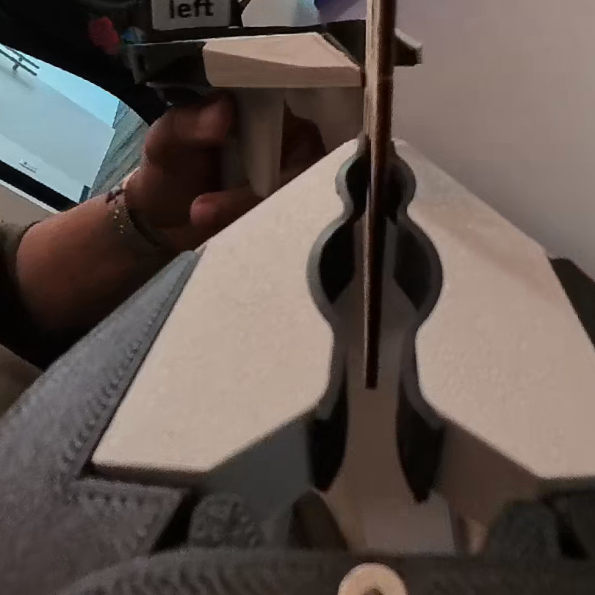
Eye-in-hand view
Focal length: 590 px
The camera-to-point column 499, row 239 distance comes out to 9.4cm.
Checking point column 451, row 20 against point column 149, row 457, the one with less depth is point column 149, row 457.
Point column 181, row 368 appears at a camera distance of 8.1cm.
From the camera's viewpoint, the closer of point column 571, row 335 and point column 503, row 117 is point column 571, row 335.
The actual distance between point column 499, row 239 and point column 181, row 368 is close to 5.3cm.
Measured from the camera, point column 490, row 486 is 7.1cm away.
